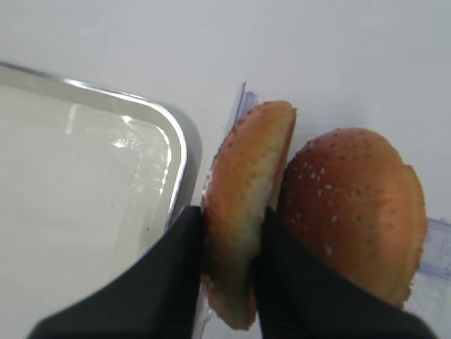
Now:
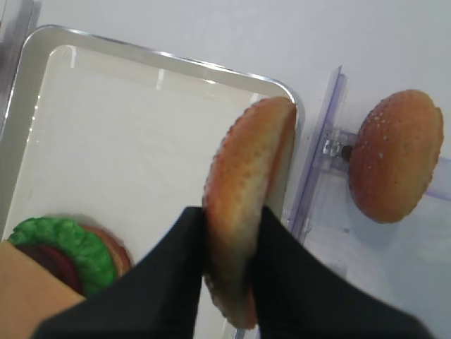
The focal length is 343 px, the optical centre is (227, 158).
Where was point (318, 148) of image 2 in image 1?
hidden
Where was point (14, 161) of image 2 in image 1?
out of view
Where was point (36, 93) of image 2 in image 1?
out of view
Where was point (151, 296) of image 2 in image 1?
on the gripper
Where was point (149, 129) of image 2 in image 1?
out of view
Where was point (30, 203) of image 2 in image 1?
out of view
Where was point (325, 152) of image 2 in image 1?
hidden
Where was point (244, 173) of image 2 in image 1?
moved
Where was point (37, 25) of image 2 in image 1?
out of view
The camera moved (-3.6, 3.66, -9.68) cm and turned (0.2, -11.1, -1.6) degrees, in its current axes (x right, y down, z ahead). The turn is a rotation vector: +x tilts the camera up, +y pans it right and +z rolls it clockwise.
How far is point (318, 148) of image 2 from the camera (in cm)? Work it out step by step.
Match in image 1: hidden, so can't triangulate
Depth by eye ≈ 29.5 cm
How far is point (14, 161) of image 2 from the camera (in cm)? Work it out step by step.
Match in image 1: out of view, so can't triangulate
Depth by eye ≈ 32.8 cm
